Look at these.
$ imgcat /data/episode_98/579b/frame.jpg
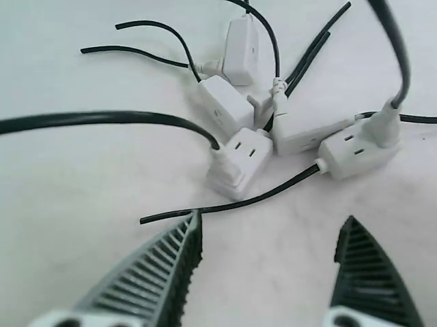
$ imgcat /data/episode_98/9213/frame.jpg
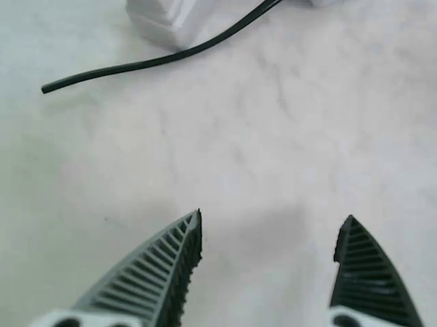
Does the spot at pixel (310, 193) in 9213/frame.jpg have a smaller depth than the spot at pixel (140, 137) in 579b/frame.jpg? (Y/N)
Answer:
Y
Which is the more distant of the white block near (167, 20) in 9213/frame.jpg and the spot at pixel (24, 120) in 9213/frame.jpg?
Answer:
the spot at pixel (24, 120) in 9213/frame.jpg
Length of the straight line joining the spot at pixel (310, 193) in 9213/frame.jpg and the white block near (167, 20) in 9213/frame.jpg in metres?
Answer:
about 0.099 m
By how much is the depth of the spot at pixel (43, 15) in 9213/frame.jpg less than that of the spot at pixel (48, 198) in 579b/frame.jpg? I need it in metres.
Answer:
0.074 m
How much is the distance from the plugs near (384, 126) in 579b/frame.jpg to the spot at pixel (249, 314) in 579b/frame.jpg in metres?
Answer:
about 0.138 m
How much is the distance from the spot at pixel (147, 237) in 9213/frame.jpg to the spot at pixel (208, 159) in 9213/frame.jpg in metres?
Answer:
about 0.046 m
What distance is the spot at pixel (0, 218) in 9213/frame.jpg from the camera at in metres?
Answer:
about 0.151 m
